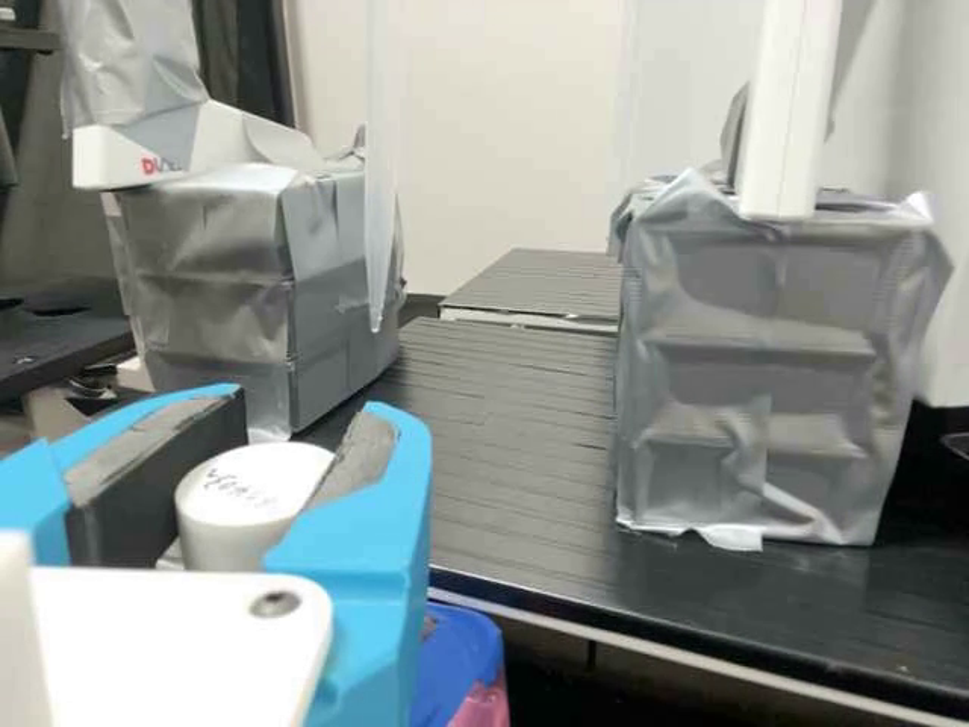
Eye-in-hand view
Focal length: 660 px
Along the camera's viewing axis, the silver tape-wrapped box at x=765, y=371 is 21.0 cm out.
